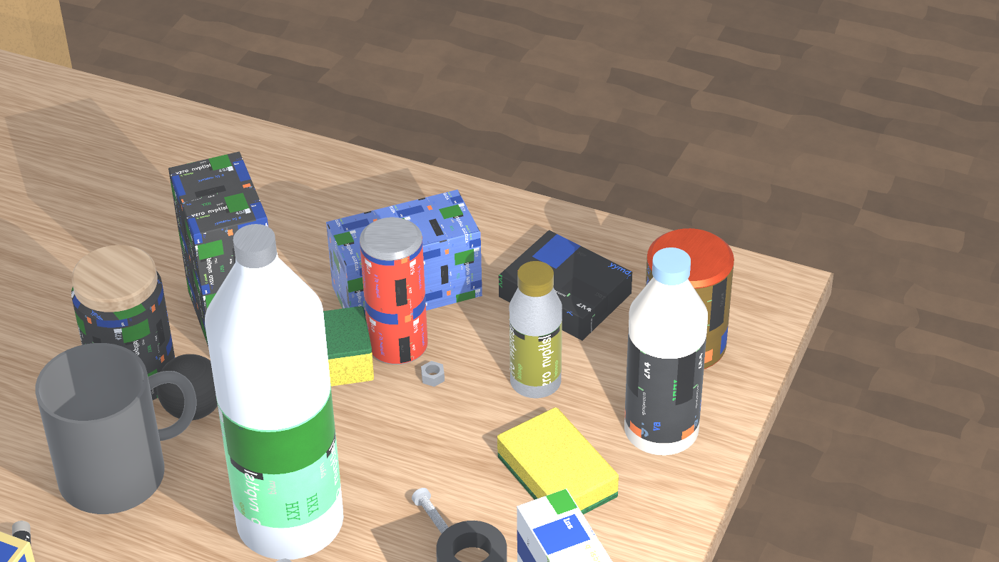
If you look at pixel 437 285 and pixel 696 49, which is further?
pixel 696 49

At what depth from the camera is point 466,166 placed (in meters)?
3.40

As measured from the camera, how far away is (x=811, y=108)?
137.63 inches

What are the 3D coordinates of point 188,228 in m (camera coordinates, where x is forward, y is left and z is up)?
(1.753, 0.264, 0.045)

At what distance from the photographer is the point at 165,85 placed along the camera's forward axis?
3.56 meters

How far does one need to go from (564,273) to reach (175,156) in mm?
430

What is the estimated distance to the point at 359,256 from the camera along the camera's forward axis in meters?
1.80

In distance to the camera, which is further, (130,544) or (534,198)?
(534,198)

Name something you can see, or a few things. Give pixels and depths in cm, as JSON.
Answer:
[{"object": "jar", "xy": [123, 304], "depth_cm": 170.4}, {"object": "nut", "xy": [432, 369], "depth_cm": 181.0}]

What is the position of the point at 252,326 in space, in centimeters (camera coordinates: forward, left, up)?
(149.7, 17.9, -3.3)

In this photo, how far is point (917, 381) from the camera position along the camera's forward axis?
9.951 ft

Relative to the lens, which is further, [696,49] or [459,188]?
[696,49]

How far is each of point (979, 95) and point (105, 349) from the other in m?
2.19

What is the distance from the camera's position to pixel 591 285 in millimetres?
1849

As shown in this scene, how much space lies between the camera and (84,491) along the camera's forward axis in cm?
168.3

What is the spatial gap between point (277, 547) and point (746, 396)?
42.8cm

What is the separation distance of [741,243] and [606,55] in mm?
527

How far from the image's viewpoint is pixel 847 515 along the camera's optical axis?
2850 mm
